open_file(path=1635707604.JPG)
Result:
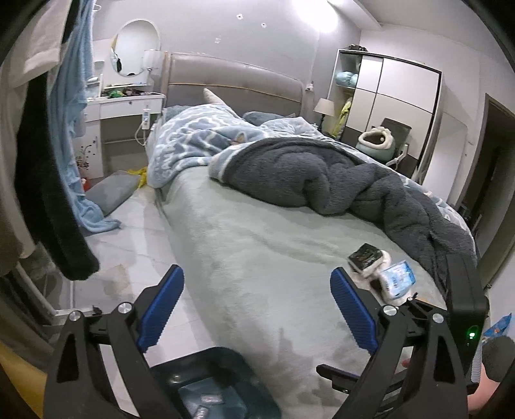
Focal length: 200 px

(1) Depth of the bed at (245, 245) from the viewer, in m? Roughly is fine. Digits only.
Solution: 0.4
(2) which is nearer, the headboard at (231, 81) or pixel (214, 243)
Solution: pixel (214, 243)
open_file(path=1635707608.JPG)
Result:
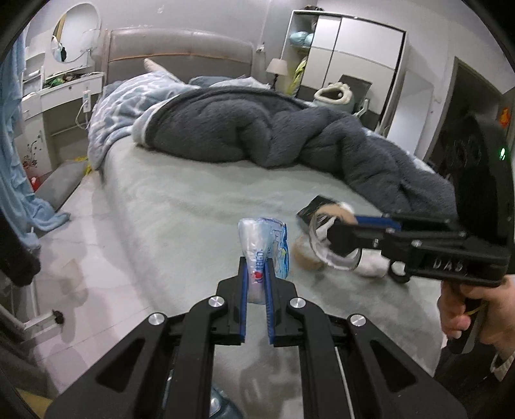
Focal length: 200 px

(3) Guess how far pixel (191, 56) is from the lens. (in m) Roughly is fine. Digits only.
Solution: 1.2
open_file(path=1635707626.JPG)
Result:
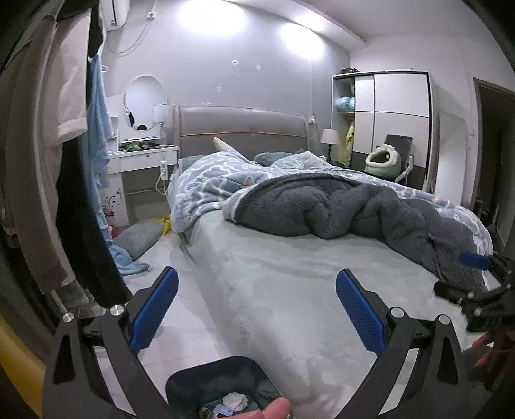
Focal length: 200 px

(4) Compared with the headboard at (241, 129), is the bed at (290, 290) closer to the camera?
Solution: Yes.
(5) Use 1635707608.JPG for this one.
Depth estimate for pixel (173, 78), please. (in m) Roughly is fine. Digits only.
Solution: 0.9
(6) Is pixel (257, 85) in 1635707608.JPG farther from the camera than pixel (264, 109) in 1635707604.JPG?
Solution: No.
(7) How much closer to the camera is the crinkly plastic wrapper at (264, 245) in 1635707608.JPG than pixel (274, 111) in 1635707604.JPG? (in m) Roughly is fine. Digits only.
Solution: 1.7
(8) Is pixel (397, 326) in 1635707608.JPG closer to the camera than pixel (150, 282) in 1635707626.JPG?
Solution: Yes.
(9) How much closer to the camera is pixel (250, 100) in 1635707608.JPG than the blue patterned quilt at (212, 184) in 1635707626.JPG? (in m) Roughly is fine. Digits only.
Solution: 0.4
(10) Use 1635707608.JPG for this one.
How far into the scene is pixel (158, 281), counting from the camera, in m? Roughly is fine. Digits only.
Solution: 0.2
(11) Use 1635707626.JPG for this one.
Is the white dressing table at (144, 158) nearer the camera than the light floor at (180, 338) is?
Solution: No.
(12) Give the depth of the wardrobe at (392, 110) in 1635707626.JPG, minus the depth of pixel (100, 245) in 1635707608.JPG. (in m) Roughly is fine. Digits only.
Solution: 1.0
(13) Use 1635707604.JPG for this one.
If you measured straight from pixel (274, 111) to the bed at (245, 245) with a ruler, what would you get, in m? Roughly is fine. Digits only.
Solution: 1.9
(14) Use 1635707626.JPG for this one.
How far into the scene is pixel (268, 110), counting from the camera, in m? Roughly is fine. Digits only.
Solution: 2.0
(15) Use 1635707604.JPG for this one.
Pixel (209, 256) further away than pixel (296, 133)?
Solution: No.
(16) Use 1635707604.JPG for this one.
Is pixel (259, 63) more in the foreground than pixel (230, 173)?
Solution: No.
